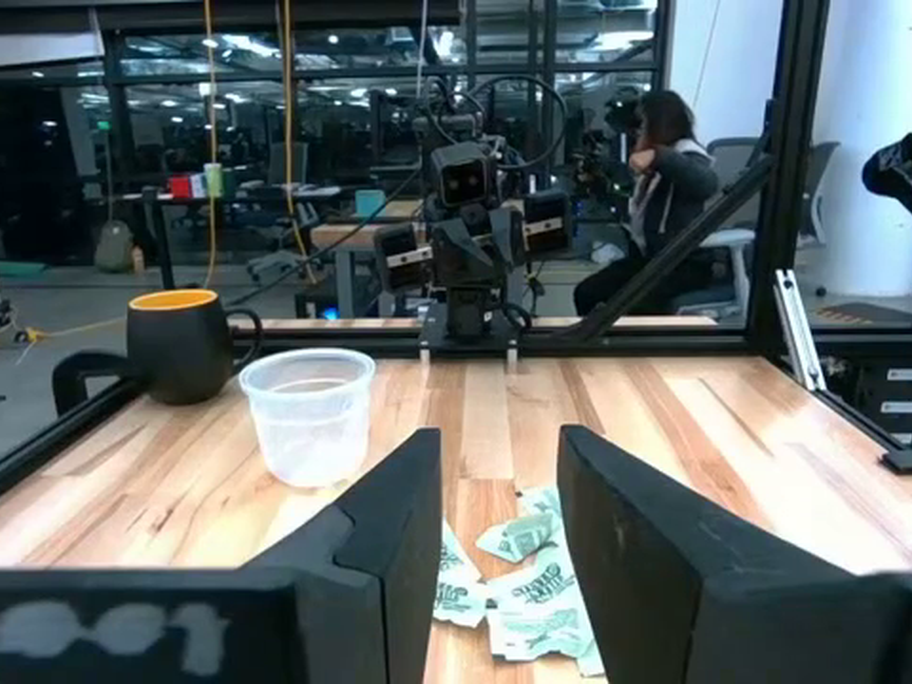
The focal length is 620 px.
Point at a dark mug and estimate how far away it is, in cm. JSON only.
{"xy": [177, 335], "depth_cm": 60.8}
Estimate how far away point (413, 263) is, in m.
0.582
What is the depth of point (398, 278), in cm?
58.5
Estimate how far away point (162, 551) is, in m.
0.406
